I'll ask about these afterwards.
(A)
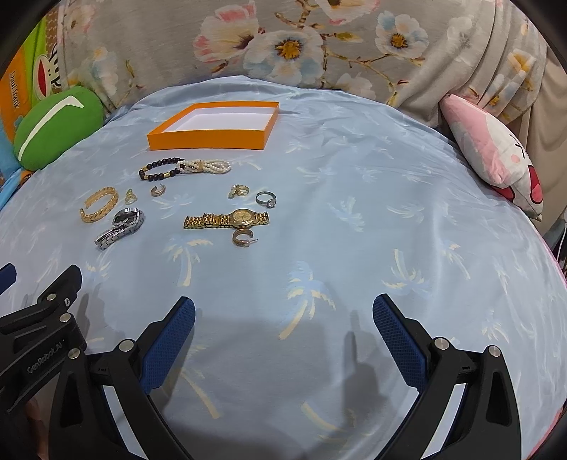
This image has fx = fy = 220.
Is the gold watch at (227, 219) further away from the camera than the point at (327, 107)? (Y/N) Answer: N
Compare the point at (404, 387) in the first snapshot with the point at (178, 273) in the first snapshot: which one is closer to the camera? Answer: The point at (404, 387) in the first snapshot
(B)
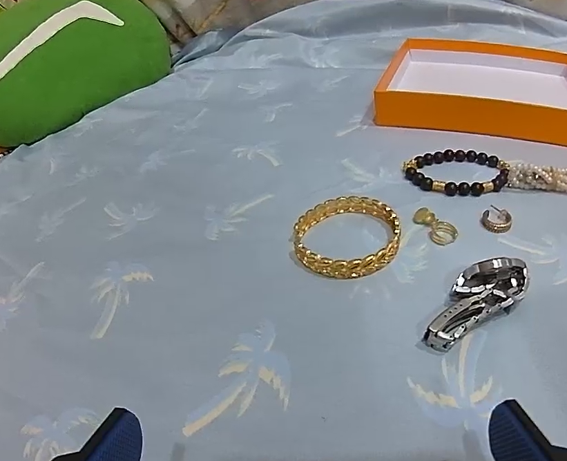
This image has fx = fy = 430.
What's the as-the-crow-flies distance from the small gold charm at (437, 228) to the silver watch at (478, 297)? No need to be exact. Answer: 62 mm
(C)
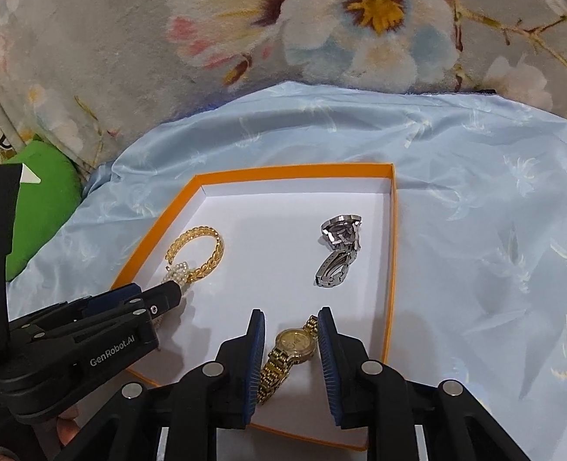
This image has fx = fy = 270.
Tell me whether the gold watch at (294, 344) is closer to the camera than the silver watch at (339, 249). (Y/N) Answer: Y
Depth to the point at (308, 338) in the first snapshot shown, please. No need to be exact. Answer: 127 mm
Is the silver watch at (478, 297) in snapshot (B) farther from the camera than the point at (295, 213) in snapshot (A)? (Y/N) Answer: N
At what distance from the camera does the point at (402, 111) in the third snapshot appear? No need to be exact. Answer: 229 mm
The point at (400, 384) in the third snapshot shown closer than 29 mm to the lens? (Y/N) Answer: N
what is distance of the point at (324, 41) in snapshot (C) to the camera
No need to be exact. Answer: 268 mm
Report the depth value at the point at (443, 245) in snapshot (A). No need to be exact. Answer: 192 mm
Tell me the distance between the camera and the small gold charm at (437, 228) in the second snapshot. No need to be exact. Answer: 219 mm
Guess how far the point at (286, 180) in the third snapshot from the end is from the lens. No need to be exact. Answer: 250 mm
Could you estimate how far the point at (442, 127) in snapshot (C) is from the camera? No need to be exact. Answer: 225 mm
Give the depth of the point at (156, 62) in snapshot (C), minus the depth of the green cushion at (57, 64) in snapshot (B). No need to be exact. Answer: -216 mm
